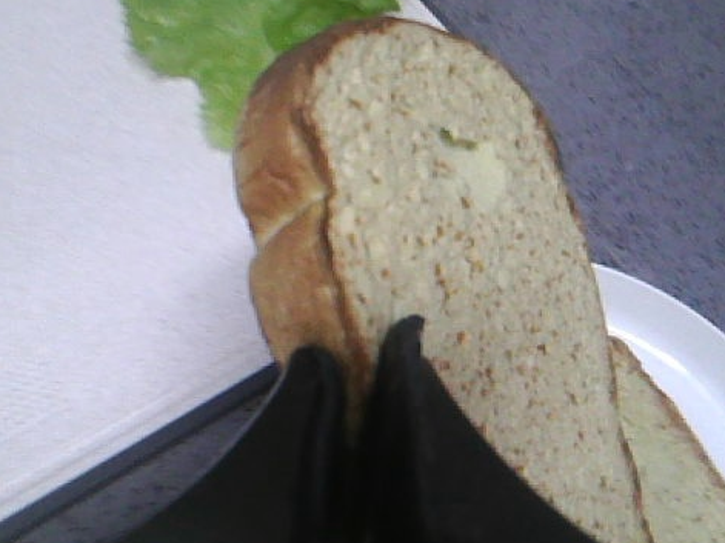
the spot at column 23, row 129 camera depth (cm): 29.2
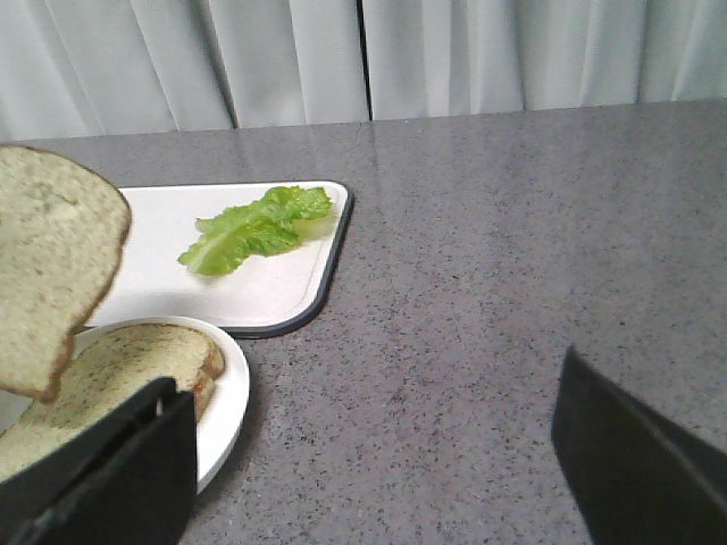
the spot at column 336, row 500 camera depth (cm): 30.6
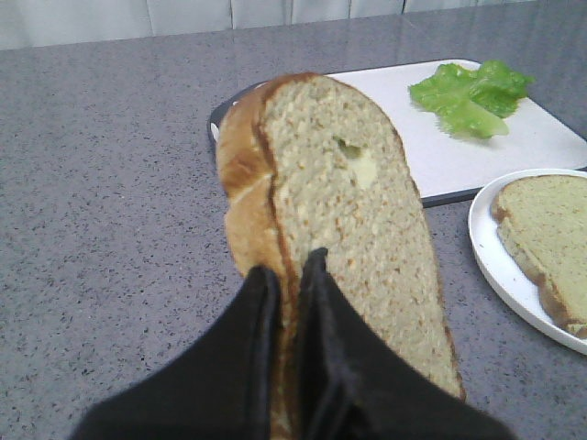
the spot at column 102, row 351 camera depth (cm): 28.0
